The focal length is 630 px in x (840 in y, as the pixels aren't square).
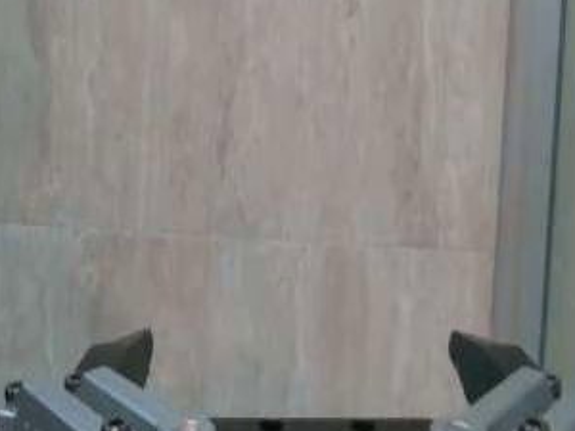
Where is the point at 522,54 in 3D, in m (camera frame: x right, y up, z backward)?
(0.194, 0.101, -0.510)

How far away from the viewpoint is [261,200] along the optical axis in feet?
1.695

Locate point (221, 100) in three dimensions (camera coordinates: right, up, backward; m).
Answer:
(-0.055, 0.072, -0.507)

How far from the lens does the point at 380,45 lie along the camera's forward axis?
50.6 centimetres

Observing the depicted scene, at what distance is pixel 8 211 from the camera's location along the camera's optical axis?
0.512 metres

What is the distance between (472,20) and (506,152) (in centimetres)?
8.7

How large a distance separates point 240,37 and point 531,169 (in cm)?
25.6

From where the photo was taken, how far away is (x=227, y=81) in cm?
50.6

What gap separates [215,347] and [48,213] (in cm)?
16.3

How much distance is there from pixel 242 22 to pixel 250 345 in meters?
0.203

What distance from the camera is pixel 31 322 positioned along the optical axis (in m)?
0.523

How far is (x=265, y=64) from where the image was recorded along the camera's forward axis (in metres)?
0.505

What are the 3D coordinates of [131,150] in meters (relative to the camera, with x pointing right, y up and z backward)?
(-0.130, 0.041, -0.510)

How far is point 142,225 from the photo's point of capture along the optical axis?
20.33 inches

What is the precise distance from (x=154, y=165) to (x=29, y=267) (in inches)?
4.87

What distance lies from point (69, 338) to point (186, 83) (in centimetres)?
18.9

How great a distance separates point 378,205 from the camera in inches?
20.46

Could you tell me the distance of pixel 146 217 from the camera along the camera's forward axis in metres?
0.516
